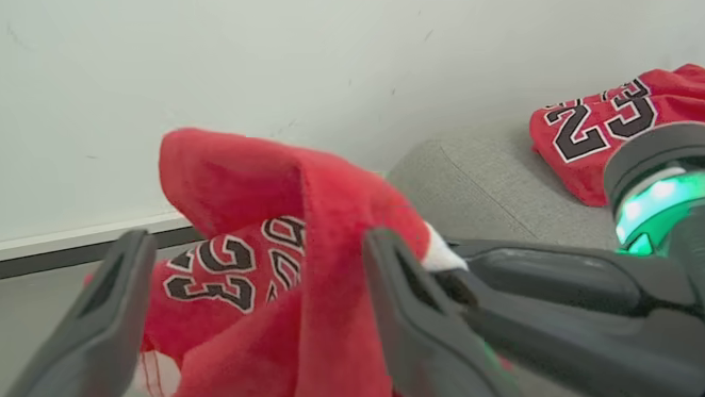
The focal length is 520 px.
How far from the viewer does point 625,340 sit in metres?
0.141

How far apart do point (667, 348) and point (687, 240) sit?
1.64 inches

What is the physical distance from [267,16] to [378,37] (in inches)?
7.65

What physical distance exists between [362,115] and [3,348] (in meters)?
0.647

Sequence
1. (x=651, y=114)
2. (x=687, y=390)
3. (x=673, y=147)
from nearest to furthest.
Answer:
(x=687, y=390) → (x=673, y=147) → (x=651, y=114)

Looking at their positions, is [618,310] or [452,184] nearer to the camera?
[618,310]

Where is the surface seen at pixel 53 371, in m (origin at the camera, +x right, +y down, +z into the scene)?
(-0.041, 0.024, 0.065)

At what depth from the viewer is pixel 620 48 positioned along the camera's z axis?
3.829ft

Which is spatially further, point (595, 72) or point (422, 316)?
point (595, 72)

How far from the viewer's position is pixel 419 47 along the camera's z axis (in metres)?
0.859

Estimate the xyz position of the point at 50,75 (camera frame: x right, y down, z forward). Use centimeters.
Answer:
(-35.4, -14.9, 56.1)

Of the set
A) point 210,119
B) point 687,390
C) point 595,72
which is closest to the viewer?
point 687,390

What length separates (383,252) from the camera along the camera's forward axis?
3.95 inches

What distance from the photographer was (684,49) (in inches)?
51.26

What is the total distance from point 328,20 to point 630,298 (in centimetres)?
65.1

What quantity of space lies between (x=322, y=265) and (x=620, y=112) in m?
0.537

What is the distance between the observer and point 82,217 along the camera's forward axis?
709 millimetres

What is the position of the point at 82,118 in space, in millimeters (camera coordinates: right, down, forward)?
(-344, -104, 618)

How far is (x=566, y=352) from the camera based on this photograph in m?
0.138

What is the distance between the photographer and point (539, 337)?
137mm

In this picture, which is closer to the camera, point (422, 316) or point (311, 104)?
point (422, 316)

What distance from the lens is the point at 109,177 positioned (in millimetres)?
692

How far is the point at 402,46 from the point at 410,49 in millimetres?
19
